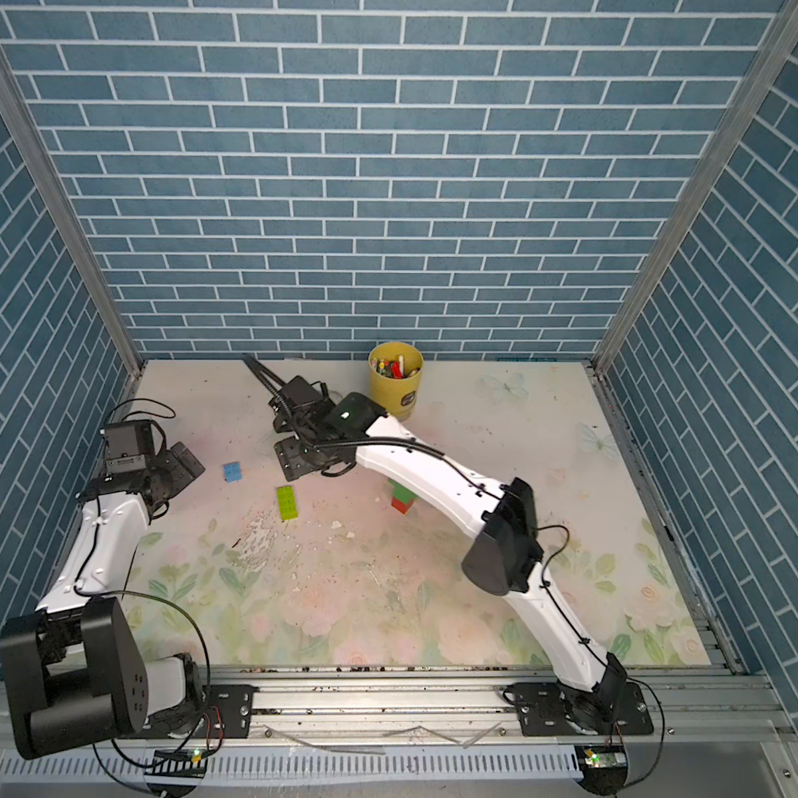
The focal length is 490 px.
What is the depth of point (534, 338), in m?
1.23
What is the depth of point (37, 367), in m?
0.89
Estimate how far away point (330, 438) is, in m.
0.62
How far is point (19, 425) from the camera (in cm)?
83.8
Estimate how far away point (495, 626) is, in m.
0.84
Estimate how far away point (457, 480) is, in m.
0.58
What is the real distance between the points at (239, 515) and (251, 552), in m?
0.08
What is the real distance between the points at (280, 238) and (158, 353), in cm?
47.5
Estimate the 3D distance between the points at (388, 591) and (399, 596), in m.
0.02
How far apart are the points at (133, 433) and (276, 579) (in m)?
0.39
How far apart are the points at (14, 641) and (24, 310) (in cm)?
64.6
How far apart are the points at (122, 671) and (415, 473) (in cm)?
35.5
